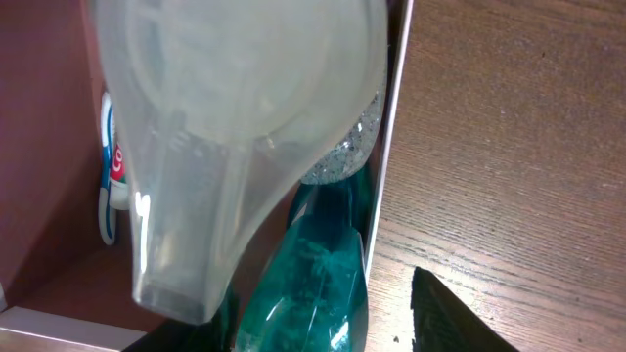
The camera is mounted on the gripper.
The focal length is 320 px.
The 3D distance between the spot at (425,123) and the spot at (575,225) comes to 5 inches.
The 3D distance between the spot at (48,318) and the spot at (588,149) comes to 13 inches.
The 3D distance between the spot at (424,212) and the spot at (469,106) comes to 3 inches.
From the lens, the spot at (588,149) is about 7 inches away.
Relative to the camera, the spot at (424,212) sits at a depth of 8 inches.
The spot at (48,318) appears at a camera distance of 7 inches.
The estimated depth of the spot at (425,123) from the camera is 8 inches.
